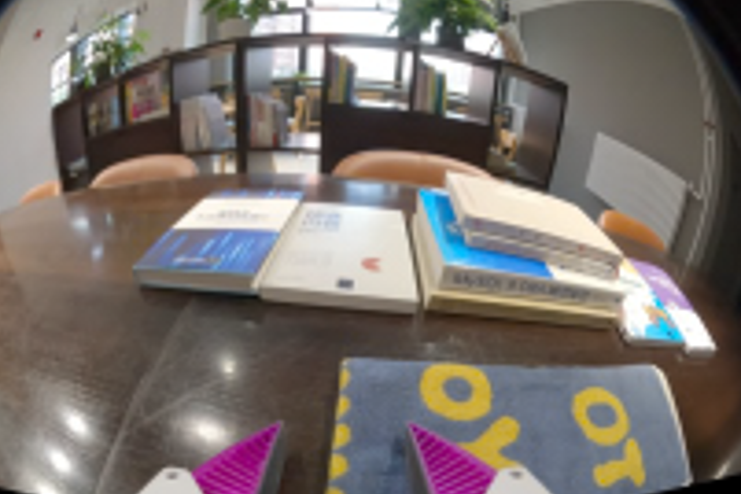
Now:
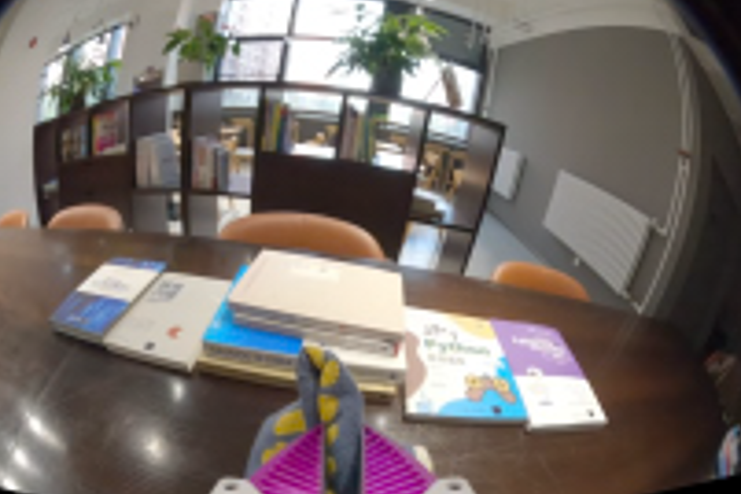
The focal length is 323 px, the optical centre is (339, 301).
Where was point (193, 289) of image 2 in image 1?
[357, 219]
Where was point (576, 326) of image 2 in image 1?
[670, 271]
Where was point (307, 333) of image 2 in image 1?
[552, 255]
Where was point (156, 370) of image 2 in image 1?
[358, 318]
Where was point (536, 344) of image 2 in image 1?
[663, 282]
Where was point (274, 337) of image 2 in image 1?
[516, 260]
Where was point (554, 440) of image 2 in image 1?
[696, 362]
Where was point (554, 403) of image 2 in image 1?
[693, 330]
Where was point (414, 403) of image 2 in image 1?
[630, 327]
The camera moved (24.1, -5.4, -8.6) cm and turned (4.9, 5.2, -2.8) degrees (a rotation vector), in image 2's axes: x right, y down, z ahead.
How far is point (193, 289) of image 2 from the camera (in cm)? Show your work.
Match in image 1: (357, 219)
Lens distortion: too large to triangulate
Depth by eye ≈ 51.8 cm
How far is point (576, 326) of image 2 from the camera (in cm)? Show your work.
Match in image 1: (670, 271)
Lens distortion: too large to triangulate
Depth by eye ≈ 64.1 cm
